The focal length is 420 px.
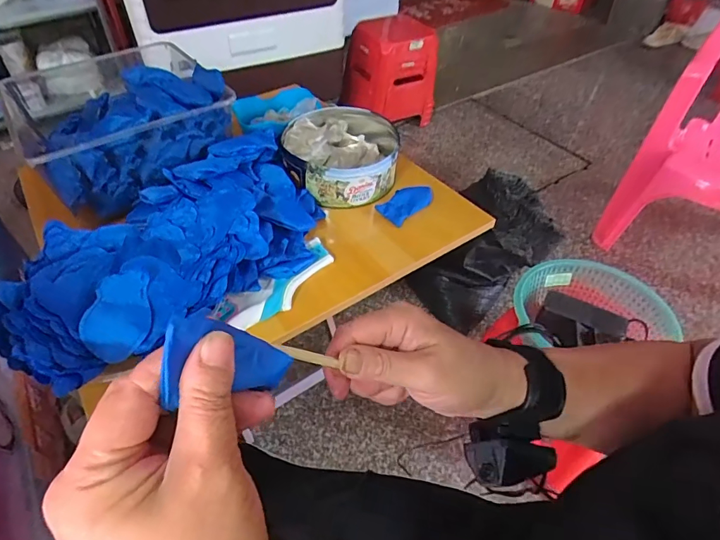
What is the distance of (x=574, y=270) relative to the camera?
0.804 meters

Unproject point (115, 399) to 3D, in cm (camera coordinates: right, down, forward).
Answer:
(-9.6, 5.1, 15.8)

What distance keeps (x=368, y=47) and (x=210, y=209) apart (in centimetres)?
116.8

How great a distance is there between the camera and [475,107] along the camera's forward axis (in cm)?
181.9

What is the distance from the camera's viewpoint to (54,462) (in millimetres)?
699

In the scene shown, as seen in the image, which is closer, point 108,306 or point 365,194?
point 108,306

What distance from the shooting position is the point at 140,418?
0.519 ft

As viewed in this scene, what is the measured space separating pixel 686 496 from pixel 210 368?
0.737 ft

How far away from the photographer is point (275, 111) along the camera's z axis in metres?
0.759

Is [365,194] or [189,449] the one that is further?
[365,194]

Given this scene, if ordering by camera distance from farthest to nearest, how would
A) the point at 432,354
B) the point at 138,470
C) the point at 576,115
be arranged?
the point at 576,115
the point at 432,354
the point at 138,470

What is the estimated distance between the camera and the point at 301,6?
1.429 meters

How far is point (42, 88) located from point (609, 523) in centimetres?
198.2

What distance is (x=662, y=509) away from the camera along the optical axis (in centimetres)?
21.5

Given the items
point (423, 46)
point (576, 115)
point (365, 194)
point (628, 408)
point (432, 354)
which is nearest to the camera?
point (432, 354)

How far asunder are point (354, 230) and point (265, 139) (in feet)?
0.650

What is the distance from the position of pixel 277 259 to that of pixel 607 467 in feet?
1.345

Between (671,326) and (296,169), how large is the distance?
67.4 cm

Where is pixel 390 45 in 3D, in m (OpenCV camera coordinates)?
(0.095, -0.754, 1.446)

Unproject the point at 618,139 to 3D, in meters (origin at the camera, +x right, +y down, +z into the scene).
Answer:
(0.936, -0.479, 1.668)

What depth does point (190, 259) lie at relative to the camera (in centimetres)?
50.1

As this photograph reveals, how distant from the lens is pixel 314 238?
595 millimetres

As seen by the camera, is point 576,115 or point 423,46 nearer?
point 423,46
